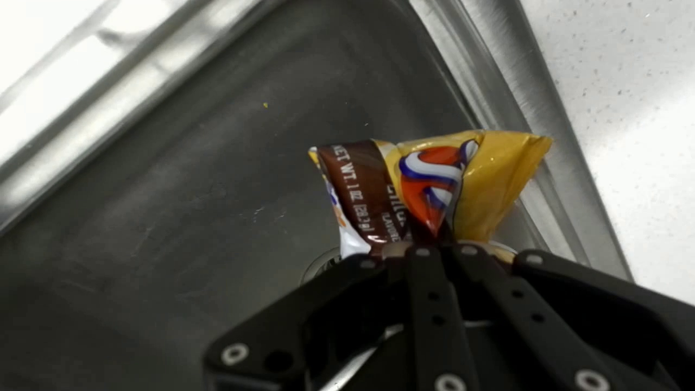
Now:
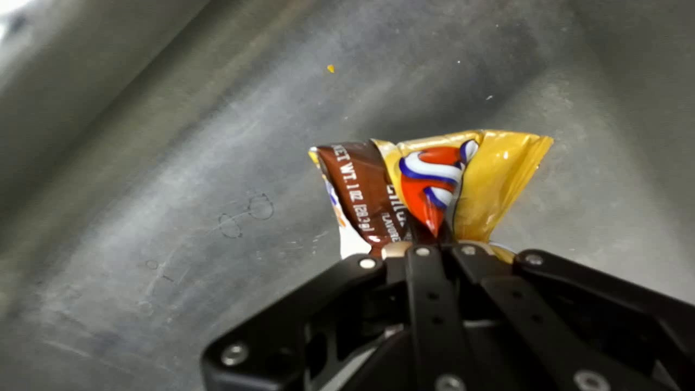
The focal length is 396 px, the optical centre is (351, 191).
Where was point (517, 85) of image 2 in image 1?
[384, 117]
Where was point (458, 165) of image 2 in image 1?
moved
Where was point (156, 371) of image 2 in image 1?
[140, 306]
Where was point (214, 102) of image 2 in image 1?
[189, 123]
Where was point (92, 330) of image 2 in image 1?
[96, 275]
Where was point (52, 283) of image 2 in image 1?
[70, 241]
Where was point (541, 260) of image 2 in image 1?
on the gripper
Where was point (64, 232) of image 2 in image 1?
[81, 206]
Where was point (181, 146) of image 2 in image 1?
[166, 150]
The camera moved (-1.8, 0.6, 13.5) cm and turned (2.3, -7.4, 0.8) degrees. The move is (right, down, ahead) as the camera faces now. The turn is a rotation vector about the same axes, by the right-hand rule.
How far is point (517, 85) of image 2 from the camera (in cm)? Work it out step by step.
Same point in image 1: (384, 117)
Lens distortion: small
Corrected for the turn = (384, 117) rotated by (-2.3, 7.4, -0.8) degrees = (435, 131)
Parallax in x = 435 - 517 = -82 px
Pixels from centre = 435 - 351 = 84 px
Depth = (focal length · move right - pixels from centre · move ahead) / parallax = (396 · (-1.8) - 84 · 13.5) / (-82) = (-712.8 - 1134) / (-82) = -1846.8 / (-82) = 22.5 cm
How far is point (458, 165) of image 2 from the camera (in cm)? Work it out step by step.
Same point in image 1: it moved, so can't triangulate
Estimated depth ≈ 14.6 cm
